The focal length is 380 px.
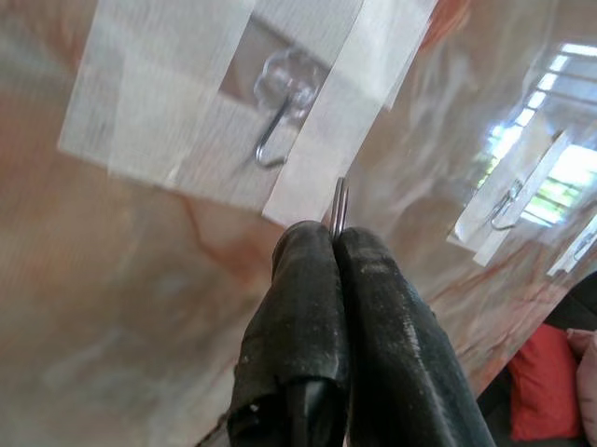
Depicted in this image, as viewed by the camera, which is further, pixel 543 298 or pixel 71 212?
pixel 543 298

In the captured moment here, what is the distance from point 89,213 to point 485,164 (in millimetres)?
201

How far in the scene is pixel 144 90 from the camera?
100mm

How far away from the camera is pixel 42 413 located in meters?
0.141

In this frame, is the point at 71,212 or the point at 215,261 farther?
the point at 215,261

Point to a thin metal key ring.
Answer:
(339, 208)

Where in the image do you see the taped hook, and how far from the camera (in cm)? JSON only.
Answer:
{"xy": [277, 119], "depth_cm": 12.6}

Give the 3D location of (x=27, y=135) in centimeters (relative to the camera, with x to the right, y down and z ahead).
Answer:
(-6.5, -2.1, 9.2)

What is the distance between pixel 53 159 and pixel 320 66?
8.3 cm

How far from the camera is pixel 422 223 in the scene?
213 millimetres

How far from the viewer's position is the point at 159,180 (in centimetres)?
11.6

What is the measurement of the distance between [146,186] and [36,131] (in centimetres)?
3.1

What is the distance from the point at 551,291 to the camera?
0.484 m

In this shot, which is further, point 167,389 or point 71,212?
point 167,389

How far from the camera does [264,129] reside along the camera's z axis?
0.125 m

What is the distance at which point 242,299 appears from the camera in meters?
0.167

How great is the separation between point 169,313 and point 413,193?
5.07 inches

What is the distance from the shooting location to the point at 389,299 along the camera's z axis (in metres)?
0.063

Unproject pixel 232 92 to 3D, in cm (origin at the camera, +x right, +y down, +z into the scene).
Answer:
(-1.9, -3.8, 11.3)
